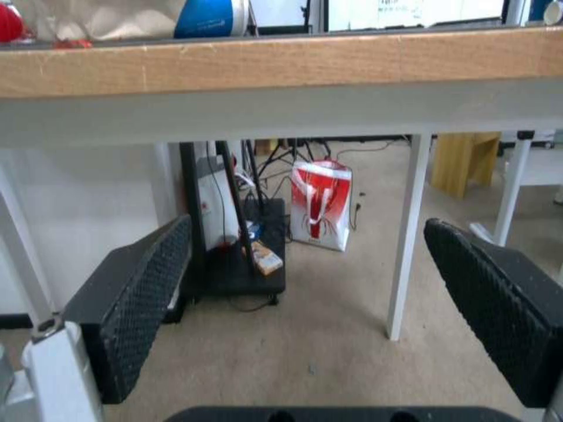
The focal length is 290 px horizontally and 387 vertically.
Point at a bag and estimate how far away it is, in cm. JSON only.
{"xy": [321, 183], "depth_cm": 130.8}
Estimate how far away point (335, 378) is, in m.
0.852
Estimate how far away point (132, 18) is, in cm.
23.0
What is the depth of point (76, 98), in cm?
16.7
